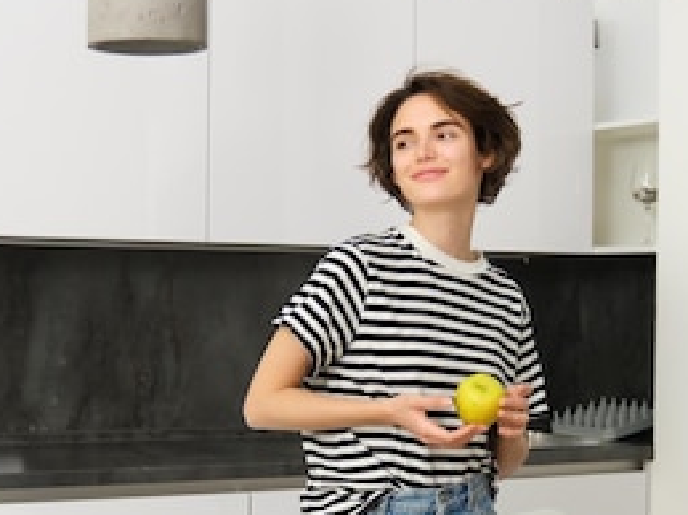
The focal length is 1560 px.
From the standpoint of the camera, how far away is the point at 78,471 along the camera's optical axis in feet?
10.5

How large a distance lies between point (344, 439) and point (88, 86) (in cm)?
152

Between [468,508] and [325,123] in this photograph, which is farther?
[325,123]

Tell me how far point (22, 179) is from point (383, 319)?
1414 millimetres

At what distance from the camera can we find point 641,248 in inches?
160

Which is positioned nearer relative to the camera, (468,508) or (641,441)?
(468,508)

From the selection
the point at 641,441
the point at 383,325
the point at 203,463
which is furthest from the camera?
the point at 641,441

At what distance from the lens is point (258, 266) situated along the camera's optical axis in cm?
417

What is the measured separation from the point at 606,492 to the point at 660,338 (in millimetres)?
403

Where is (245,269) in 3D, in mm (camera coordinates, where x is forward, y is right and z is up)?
(4155, -262, -32)

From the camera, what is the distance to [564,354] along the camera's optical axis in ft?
14.9

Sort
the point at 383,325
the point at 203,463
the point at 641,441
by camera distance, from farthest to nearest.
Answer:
the point at 641,441 > the point at 203,463 > the point at 383,325

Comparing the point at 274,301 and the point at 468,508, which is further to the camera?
the point at 274,301

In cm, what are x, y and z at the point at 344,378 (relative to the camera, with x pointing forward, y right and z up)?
(228, 0, -18)

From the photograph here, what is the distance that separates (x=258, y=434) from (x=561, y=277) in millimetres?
1066

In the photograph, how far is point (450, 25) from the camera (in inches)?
158

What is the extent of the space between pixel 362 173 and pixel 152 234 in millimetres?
577

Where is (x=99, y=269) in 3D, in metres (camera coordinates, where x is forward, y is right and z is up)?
(3.93, -0.62, -0.03)

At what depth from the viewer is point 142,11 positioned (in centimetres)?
189

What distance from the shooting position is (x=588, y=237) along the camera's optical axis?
13.8ft

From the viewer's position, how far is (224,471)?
3377 millimetres

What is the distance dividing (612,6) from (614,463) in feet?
4.44

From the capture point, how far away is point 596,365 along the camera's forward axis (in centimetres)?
451
